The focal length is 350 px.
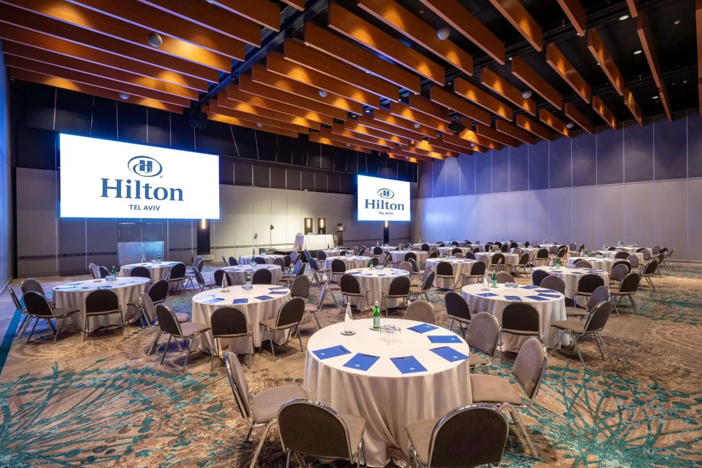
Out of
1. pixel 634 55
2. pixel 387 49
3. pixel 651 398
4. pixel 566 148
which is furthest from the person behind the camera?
pixel 566 148

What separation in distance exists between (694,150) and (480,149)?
8147 millimetres

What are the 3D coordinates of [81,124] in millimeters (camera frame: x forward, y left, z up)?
(11330, 8750, 3554)

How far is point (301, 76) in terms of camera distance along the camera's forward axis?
823 cm

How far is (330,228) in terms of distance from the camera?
18.5 metres

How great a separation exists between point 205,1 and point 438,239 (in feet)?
57.4

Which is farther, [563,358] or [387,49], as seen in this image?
[387,49]

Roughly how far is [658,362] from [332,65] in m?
7.91

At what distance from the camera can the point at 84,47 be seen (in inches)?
287

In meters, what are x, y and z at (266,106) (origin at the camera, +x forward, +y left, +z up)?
(10.32, 2.49, 3.78)

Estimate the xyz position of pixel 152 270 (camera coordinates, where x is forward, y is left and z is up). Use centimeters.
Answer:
(867, 491, -89)

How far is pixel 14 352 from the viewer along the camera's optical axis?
16.7 feet

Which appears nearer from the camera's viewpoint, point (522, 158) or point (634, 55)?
point (634, 55)

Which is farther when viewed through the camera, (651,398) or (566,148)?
(566,148)

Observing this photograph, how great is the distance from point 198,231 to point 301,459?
43.3 feet

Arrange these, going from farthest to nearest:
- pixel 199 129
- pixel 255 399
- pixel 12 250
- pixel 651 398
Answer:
pixel 199 129 > pixel 12 250 > pixel 651 398 > pixel 255 399

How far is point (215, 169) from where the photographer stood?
13.1m

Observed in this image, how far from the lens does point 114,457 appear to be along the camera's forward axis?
9.27 feet

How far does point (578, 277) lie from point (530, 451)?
5.38 m

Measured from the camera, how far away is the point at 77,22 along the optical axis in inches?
232

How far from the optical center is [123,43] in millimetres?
7078

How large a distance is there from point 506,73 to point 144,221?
13.2 meters

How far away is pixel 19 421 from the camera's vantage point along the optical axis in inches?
132
